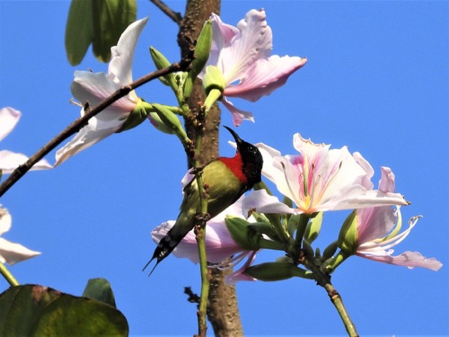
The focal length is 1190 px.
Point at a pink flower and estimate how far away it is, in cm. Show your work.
Pixel: (318, 180)
Edge pixels: (262, 172), (406, 201)
Size in pixels = sqrt((406 - 262)^2 + (201 - 172)^2) = 147 px
Physical size ≈ 8.7 cm
Distance from the camera = focal length * physical size / size in pixels = 1190 * 8.7 / 147 = 70.4 cm
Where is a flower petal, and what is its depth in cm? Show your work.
Pixel: (406, 260)
Edge pixels: (356, 254), (442, 264)
Size in pixels = sqrt((442 - 356)^2 + (264 - 254)^2) = 87 px
Physical size ≈ 5.2 cm
Distance from the camera = focal length * physical size / size in pixels = 1190 * 5.2 / 87 = 71.1 cm
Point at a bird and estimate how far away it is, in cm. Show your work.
Pixel: (217, 192)
Edge pixels: (144, 268), (257, 147)
Size in pixels = sqrt((257 - 144)^2 + (268 - 147)^2) = 166 px
Physical size ≈ 10.8 cm
Distance from the camera = focal length * physical size / size in pixels = 1190 * 10.8 / 166 = 77.4 cm
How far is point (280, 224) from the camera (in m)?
0.702
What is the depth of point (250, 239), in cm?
70.9
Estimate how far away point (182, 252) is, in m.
0.733
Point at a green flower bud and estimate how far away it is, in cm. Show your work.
Pixel: (199, 57)
Edge pixels: (186, 98), (210, 21)
Size in pixels = sqrt((210 - 186)^2 + (98 - 21)^2) = 81 px
Physical size ≈ 4.5 cm
Distance from the camera = focal length * physical size / size in pixels = 1190 * 4.5 / 81 = 66.1 cm
